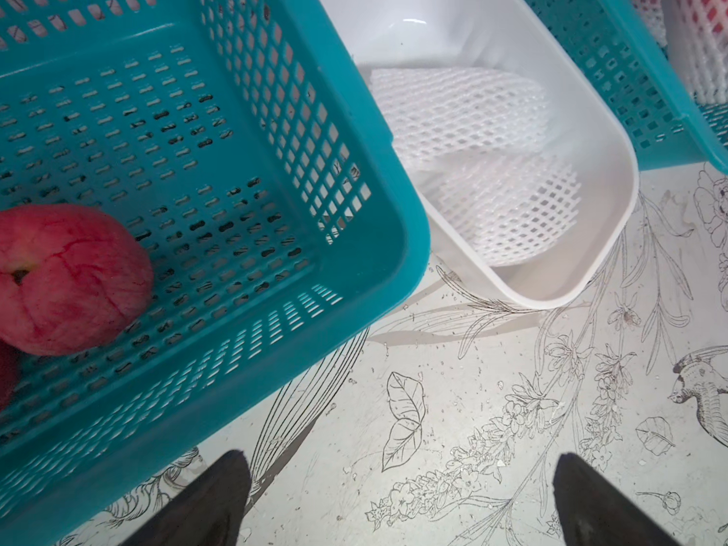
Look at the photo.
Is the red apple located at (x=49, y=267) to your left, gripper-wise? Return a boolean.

True

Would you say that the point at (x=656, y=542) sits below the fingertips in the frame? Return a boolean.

True.

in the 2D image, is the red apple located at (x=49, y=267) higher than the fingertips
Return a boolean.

True.

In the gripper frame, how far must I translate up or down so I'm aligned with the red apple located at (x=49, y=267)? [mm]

30 millimetres up.

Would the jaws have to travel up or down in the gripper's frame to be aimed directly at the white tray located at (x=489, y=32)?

Up.

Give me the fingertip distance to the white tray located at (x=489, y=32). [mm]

301 millimetres.

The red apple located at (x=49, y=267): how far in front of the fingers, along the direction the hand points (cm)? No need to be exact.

7 centimetres.

